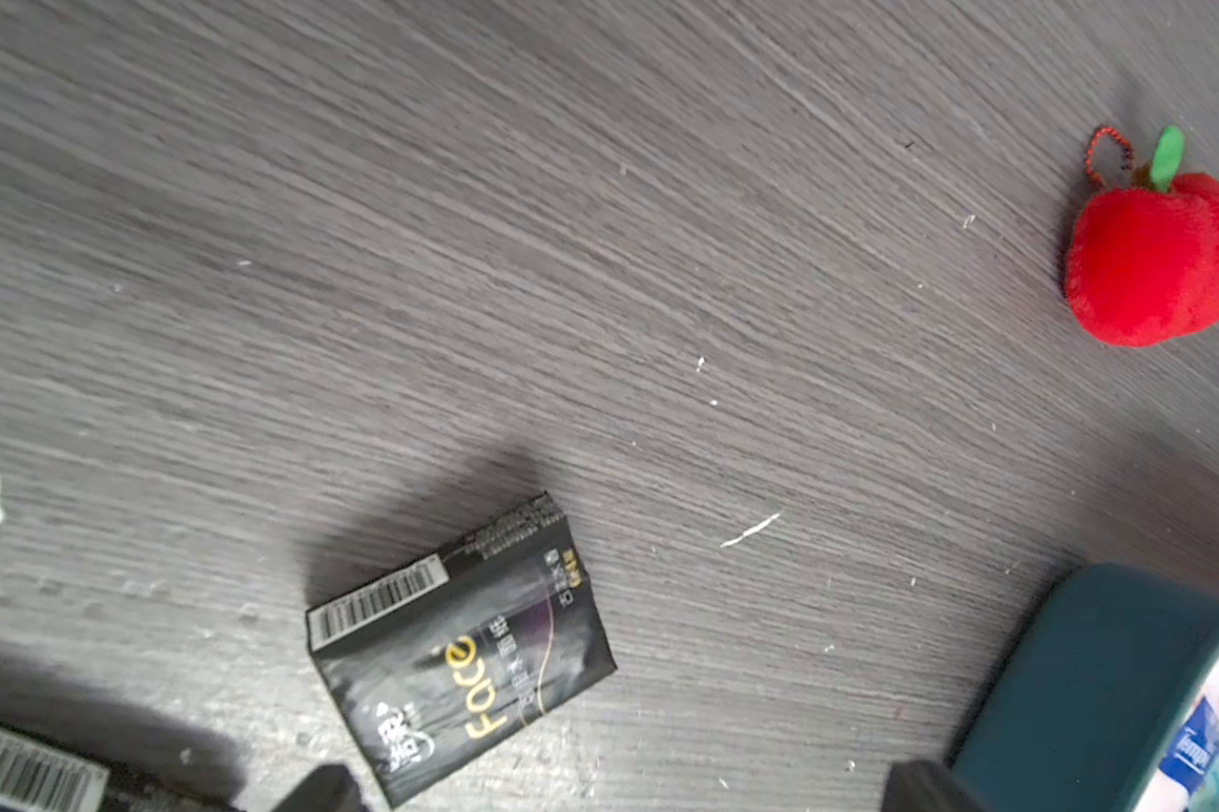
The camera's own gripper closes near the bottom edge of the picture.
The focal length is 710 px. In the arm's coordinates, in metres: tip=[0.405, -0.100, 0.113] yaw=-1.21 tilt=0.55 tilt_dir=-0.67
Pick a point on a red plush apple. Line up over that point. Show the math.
Red plush apple: pixel (1157, 262)
Going straight down, the gripper lands at: (458, 588)
Offset right in the picture ≈ 0.240 m
Offset up in the picture ≈ 0.067 m
Picture right, in the arm's axes = (cos(yaw), sin(yaw)) = (cos(-1.21), sin(-1.21)) = (0.353, -0.936)
Picture up, in the arm's axes = (-sin(yaw), cos(yaw)) = (0.936, 0.353)
Move = offset right × picture right + offset up × picture up = 0.240 × (0.353, -0.936) + 0.067 × (0.936, 0.353) = (0.147, -0.201) m
Target = tip + move = (0.405, -0.100) + (0.147, -0.201) = (0.552, -0.301) m
Distance to move = √(0.147² + (-0.201)²) = 0.249 m
Lined up before moving (within 0.02 m)? 0.249 ≥ 0.02, so no
